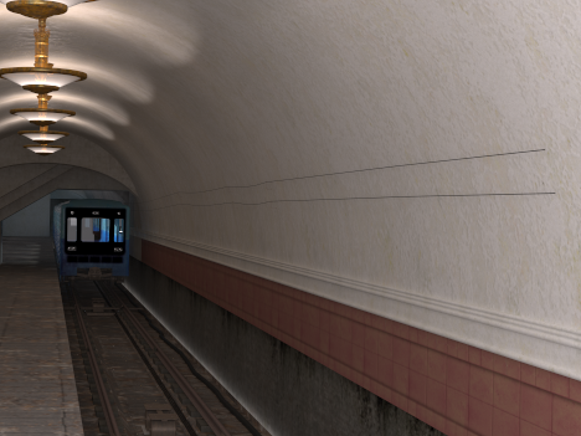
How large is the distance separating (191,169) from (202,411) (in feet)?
17.1

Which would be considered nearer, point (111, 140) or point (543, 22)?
point (543, 22)

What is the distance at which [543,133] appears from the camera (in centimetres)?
591

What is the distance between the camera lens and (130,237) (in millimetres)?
36049

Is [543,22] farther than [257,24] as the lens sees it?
No

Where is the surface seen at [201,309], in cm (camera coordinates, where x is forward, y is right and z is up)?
(2032, -165, -170)

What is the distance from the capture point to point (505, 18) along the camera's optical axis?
566 centimetres

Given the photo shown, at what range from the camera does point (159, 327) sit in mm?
26446

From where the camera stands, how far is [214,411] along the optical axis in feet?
51.0

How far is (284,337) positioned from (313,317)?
1405 millimetres

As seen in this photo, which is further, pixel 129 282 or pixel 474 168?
pixel 129 282

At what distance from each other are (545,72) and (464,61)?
33.8 inches

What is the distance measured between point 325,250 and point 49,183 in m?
23.3

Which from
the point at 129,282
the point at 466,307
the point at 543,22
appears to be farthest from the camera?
the point at 129,282

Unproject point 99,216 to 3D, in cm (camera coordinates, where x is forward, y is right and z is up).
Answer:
(3408, -596, 4)

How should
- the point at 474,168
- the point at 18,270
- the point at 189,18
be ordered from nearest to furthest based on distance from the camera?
the point at 474,168 → the point at 189,18 → the point at 18,270

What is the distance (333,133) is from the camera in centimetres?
963

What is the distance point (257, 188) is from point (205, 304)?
6.43m

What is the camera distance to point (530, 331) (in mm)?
6448

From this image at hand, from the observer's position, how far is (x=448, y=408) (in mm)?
7756

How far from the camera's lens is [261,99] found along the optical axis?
37.1 feet

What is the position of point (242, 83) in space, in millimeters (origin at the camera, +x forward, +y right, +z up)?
(11474, -501, 1397)

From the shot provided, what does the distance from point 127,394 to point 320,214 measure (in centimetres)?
760
